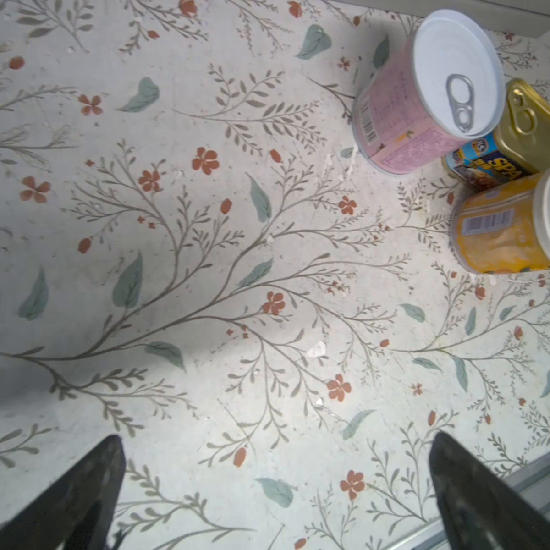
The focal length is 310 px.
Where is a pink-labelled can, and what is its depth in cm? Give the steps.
Location: (432, 101)
Opposite edges: (387, 62), (475, 138)
Span in pixels = √((475 - 387)² + (138 - 62)²) = 116 px
True span ≈ 7.0 cm
Distance from the camera = focal length × true span / span in pixels = 310 × 7.0 / 116 = 18.7 cm
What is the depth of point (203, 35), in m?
0.20
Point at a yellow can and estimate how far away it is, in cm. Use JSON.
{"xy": [533, 224], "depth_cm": 19.8}
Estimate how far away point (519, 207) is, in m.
0.21
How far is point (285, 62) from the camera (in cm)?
21.8
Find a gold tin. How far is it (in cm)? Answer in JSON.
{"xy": [533, 140], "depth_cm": 22.9}
